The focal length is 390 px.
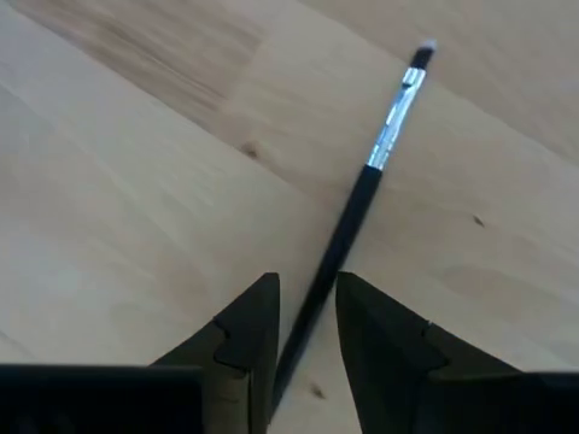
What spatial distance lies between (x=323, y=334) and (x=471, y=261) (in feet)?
0.183

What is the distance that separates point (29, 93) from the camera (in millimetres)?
148

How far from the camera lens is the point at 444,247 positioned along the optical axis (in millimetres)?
134

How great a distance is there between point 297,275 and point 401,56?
0.277 ft

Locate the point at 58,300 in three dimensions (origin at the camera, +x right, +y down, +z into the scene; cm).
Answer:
(-9.0, 3.3, 14.7)

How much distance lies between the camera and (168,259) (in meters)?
0.143

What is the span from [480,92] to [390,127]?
0.104 ft

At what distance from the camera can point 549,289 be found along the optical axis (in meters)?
0.130

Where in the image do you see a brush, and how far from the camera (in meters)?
(366, 205), 0.136 meters

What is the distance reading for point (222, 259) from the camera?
0.141m

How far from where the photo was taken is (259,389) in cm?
6.3

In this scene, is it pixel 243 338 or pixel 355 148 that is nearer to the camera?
pixel 243 338

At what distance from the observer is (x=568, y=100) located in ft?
0.429

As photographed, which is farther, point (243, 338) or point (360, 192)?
point (360, 192)

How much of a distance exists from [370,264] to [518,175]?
0.186 feet

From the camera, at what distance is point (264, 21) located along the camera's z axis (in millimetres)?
141

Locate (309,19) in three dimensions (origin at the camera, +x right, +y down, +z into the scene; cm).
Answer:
(0.7, -7.0, 14.0)
